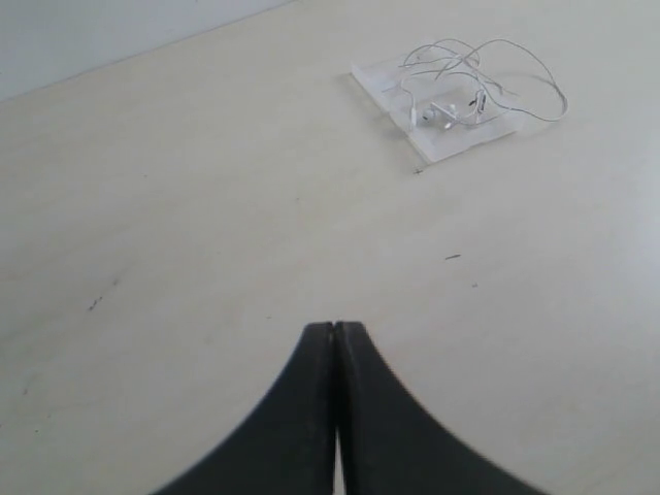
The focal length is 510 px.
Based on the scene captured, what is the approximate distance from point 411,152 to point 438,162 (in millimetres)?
30

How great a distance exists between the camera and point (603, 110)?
542mm

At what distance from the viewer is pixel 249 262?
1.470 ft

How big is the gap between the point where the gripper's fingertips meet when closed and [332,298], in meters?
0.30

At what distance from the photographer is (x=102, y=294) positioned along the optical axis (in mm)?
438

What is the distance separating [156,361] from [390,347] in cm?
18.1

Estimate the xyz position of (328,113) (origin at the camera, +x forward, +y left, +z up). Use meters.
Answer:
(0.572, -0.001, 0.125)

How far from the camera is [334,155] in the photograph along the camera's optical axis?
529 millimetres

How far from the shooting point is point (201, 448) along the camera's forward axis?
351mm

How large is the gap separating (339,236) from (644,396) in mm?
256

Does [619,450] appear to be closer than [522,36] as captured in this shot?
Yes

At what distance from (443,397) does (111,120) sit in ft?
1.55

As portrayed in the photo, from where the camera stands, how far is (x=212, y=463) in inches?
2.57

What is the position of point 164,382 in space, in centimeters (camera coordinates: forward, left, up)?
(38.4, 12.3, -11.8)

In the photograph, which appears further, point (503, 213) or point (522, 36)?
point (522, 36)

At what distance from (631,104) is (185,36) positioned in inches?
21.75

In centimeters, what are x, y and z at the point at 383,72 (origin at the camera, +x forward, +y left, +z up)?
(61.6, -6.7, 18.4)

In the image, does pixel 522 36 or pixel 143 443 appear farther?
pixel 522 36

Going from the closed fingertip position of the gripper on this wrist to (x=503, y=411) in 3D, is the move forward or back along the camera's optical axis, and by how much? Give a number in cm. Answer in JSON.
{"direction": "forward", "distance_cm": 23.2}

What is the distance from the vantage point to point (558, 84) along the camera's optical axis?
577 millimetres

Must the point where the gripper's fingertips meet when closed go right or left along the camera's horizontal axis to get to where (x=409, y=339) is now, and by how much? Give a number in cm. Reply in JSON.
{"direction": "right", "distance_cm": 6.1}

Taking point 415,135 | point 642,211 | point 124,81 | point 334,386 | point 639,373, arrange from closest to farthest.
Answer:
point 334,386, point 639,373, point 642,211, point 415,135, point 124,81

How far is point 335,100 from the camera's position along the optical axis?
0.59 meters

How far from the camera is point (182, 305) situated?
42.5cm

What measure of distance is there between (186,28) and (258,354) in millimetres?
488

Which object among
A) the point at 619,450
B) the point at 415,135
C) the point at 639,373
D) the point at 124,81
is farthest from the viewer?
the point at 124,81

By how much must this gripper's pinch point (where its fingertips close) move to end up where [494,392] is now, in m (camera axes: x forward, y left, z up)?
(0.241, -0.116, -0.086)
